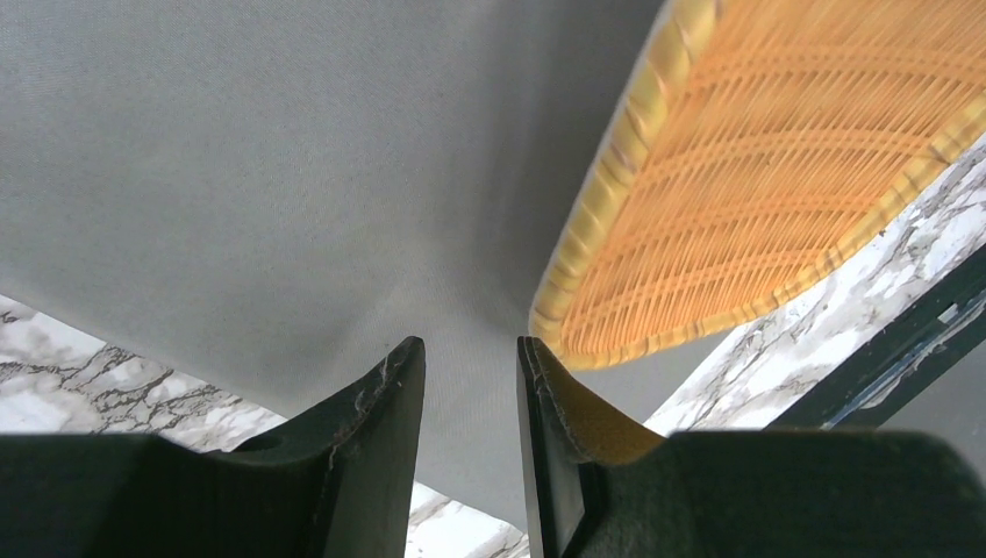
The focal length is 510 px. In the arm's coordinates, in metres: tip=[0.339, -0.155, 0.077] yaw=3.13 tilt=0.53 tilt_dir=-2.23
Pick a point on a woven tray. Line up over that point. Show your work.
Woven tray: pixel (802, 109)
Going straight down, the gripper lands at: (427, 271)
Error right in the picture ≈ 0.134 m
Error up in the picture ≈ 0.061 m
Picture right, in the arm's axes = (cos(yaw), sin(yaw)) = (cos(3.13), sin(3.13)) = (-1.000, 0.012)
Picture up, in the arm's axes = (-sin(yaw), cos(yaw)) = (-0.012, -1.000)
Move = error right · picture right + error up · picture up = 0.134 · (-1.000, 0.012) + 0.061 · (-0.012, -1.000) = (-0.135, -0.059) m
New position = tip + move = (0.339, -0.155) + (-0.135, -0.059) = (0.204, -0.214) m
Distance to move = √((-0.135)² + (-0.059)²) = 0.147 m
Lined up before moving (within 0.02 m)? 0.147 ≥ 0.02, so no
